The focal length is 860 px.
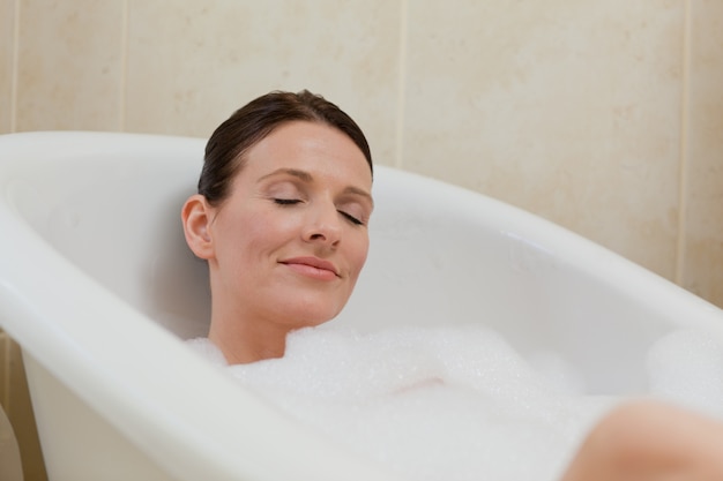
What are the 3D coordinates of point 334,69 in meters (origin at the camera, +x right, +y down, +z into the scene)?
(-0.05, -0.29, 1.46)

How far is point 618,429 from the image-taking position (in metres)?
0.40

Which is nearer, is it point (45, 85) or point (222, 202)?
point (222, 202)

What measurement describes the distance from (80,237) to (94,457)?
0.36 meters

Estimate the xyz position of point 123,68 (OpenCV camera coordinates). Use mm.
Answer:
(-420, -303, 1520)

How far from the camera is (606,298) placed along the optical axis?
1085 mm

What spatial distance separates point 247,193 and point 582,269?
44 centimetres

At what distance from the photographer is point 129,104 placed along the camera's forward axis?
1.52m

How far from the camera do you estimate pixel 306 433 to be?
48 cm

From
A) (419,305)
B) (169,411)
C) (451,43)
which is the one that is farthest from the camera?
(451,43)

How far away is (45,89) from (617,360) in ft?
3.69

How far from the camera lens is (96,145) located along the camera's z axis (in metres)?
1.05

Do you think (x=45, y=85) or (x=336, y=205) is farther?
(x=45, y=85)

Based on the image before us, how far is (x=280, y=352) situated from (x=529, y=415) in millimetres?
303

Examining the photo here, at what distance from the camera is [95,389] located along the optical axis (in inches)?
21.3

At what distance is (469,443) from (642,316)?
1.46 feet

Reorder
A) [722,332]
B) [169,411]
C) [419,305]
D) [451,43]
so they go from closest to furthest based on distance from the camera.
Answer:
[169,411] → [722,332] → [419,305] → [451,43]

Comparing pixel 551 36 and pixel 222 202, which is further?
pixel 551 36

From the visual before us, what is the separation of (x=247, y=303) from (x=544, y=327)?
40 centimetres

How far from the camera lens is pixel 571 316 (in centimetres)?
112

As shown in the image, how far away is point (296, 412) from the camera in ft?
2.24

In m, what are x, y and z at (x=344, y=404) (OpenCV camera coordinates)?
(-0.01, 0.14, 0.74)

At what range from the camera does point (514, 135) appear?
4.66 ft
